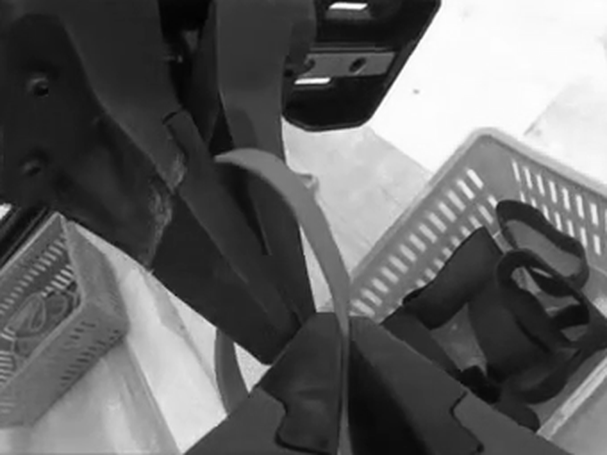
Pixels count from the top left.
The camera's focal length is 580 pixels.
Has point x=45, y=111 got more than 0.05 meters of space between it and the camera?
Yes.

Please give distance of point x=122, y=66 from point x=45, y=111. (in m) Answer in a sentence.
The Euclidean distance from point x=122, y=66 to point x=45, y=111 measures 0.02 meters.

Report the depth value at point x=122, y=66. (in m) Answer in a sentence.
The camera sees point x=122, y=66 at a depth of 0.11 meters.

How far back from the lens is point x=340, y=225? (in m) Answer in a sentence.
Point x=340, y=225 lies at roughly 0.37 meters from the camera.

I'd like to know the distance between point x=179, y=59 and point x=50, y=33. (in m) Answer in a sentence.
Measured point to point, point x=179, y=59 and point x=50, y=33 are 0.04 meters apart.

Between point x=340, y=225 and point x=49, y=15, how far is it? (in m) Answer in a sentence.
A string stretched from point x=49, y=15 to point x=340, y=225 would measure 0.27 meters.

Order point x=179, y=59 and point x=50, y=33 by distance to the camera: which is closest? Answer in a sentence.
From the camera's viewpoint, the closer of point x=179, y=59 and point x=50, y=33 is point x=50, y=33.

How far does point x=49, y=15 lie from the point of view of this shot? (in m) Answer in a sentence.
In camera coordinates, point x=49, y=15 has a depth of 0.11 meters.

